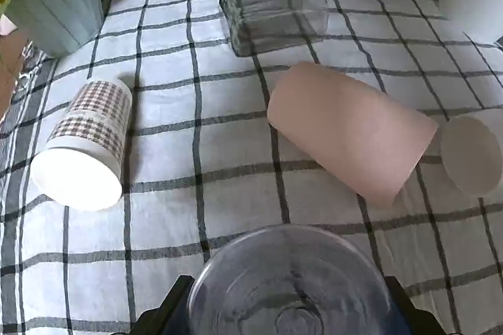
Q: I need the actual distance from the patterned paper cup near (79,162) to the pink cup near (369,140), not the on-screen one.
Options: 5.7 cm | 8.5 cm | 12.6 cm | 18.6 cm
A: 18.6 cm
Q: the pink cup near (369,140) how wide
Options: 12.3 cm | 6.4 cm
A: 6.4 cm
Q: The white cup near (486,149) and the patterned paper cup near (79,162): which one is nearer to the camera?
Options: the patterned paper cup | the white cup
A: the patterned paper cup
Q: distance camera the pink cup near (369,140)
Options: 4.0 cm | 8.5 cm | 38.9 cm | 18.2 cm
A: 18.2 cm
